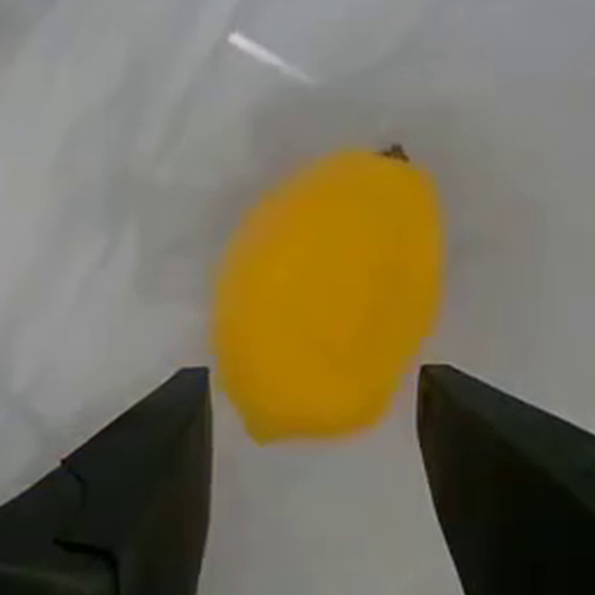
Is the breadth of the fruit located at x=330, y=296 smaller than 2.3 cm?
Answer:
No
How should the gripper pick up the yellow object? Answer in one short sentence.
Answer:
Close the jaws gently around its sides so it isn't bruised.
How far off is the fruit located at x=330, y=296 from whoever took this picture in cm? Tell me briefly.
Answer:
Seen from the camera, the fruit located at x=330, y=296 lies at a depth of 16.0 cm.
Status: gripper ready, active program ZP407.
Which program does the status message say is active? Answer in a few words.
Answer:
Program ZP407
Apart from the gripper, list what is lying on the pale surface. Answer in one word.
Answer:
Fruit
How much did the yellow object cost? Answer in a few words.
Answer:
Can't tell from the photo.
